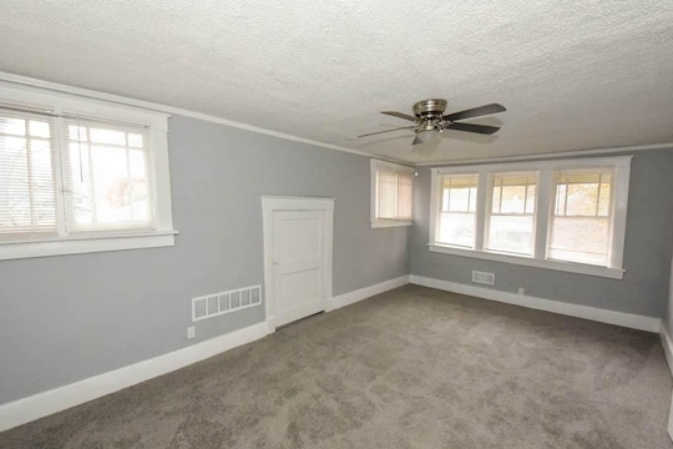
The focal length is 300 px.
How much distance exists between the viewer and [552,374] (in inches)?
116

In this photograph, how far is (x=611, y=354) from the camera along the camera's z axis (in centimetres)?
336

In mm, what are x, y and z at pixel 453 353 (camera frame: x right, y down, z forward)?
(1269, 1422, 3295)

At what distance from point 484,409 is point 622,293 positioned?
3.28 metres

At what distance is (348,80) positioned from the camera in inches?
80.0

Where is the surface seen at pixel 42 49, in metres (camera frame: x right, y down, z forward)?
(-1.67, -0.99, 1.63)

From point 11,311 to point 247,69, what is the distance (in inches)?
93.7

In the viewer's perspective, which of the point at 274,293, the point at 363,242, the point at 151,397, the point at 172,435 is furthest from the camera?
the point at 363,242

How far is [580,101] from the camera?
7.90 ft

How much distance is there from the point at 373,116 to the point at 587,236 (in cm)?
382

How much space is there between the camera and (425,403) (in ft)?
8.06

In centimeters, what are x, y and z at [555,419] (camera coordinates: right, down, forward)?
(166, 149, 232)

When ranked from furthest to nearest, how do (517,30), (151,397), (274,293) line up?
(274,293)
(151,397)
(517,30)

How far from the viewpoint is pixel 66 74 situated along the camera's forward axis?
195cm

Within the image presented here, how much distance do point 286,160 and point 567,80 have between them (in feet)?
8.90

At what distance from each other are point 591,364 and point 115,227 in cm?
476

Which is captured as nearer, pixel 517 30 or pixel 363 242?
pixel 517 30

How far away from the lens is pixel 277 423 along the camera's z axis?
216 centimetres

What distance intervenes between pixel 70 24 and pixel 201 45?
0.59 meters

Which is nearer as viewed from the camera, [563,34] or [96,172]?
[563,34]

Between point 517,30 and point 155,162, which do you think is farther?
point 155,162

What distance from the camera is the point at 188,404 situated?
2.33 m

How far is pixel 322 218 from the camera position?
14.0 feet
